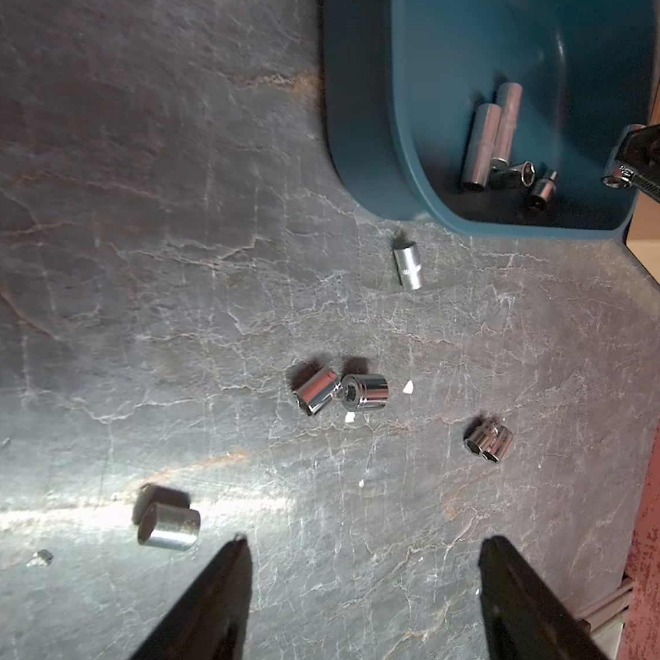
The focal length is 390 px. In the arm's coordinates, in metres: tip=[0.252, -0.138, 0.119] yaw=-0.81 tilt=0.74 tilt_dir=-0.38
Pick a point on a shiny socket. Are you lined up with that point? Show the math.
Shiny socket: pixel (488, 116)
Going straight down, the gripper lands at: (212, 419)
Gap right in the picture ≈ 0.172 m
Gap up in the picture ≈ 0.148 m
Picture right, in the arm's axes = (cos(yaw), sin(yaw)) = (cos(-0.81), sin(-0.81)) = (0.689, -0.724)
Picture up, in the arm's axes = (-sin(yaw), cos(yaw)) = (0.724, 0.689)
Move = gap right × picture right + gap up × picture up = 0.172 × (0.689, -0.724) + 0.148 × (0.724, 0.689) = (0.226, -0.023) m
New position = tip + move = (0.252, -0.138) + (0.226, -0.023) = (0.478, -0.161) m
Length of the move = √(0.226² + (-0.023)²) = 0.227 m
Lined up (within 0.02 m)? 0.227 ≥ 0.02, so no
